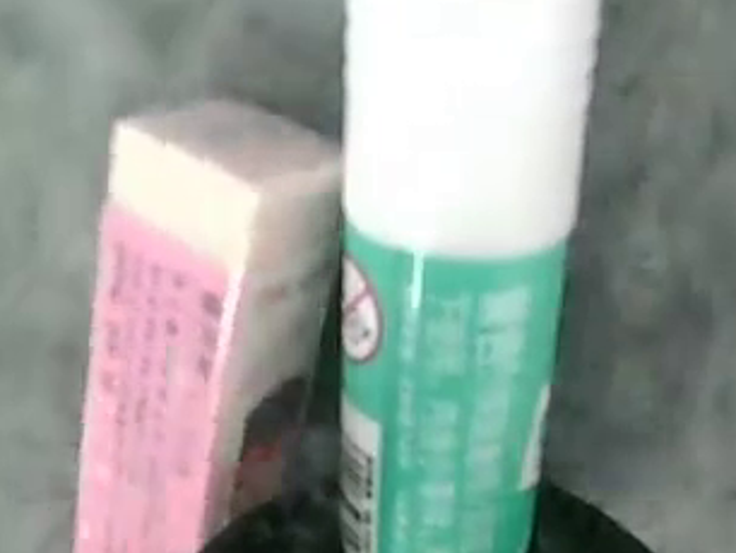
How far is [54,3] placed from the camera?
0.108m

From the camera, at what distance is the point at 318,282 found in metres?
0.105

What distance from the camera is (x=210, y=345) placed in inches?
4.10

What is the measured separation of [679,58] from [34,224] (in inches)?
2.66

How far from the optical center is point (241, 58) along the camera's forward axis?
106 mm

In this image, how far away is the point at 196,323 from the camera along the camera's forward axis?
0.104m

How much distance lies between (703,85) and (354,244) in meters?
0.035

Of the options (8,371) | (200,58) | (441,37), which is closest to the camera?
(441,37)

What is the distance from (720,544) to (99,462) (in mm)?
70

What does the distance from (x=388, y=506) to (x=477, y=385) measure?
0.056 ft

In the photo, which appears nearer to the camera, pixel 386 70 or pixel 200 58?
pixel 386 70

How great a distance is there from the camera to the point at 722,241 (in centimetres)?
10.4

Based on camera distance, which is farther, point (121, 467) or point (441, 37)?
point (121, 467)

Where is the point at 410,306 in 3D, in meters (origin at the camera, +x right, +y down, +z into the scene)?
(0.004, 0.003, 0.092)

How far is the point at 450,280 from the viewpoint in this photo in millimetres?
90

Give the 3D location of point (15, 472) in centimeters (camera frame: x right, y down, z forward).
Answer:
(-4.1, 2.3, 13.4)

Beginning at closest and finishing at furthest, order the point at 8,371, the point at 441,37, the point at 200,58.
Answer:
1. the point at 441,37
2. the point at 200,58
3. the point at 8,371

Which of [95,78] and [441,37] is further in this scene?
[95,78]

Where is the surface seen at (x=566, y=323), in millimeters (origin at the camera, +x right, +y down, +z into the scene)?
(21, 5, 111)

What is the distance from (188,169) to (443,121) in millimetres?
25

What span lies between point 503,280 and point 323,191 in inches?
0.79

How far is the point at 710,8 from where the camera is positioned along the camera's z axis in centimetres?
9.5

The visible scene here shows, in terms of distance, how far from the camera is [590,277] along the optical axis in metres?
0.109
